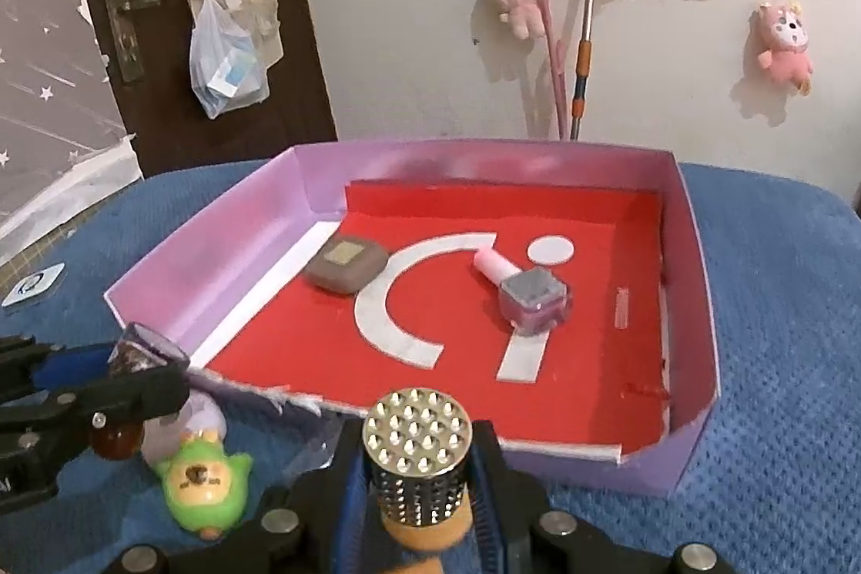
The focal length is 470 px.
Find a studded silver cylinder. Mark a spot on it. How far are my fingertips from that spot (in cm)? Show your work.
Where the fingertips would meet: pixel (419, 444), depth: about 12.9 cm
Studded silver cylinder: pixel (416, 434), depth: about 10.4 cm
Ahead = object depth - fingertip depth = 10.4 - 12.9 = -2.5 cm
Right of the fingertips: about -0.1 cm
Down from the fingertips: about -1.0 cm
Distance = sqrt(ahead^2 + right^2 + down^2) = sqrt((-2.5)^2 + (-0.1)^2 + (-1.0)^2) = 2.7 cm
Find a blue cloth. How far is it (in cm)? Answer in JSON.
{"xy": [797, 504], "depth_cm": 14.5}
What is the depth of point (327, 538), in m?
0.074
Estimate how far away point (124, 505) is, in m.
0.205
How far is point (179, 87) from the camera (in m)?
0.902
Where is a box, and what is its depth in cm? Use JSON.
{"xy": [249, 243], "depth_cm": 36.1}
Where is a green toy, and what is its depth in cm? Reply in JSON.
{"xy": [202, 483], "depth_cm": 17.9}
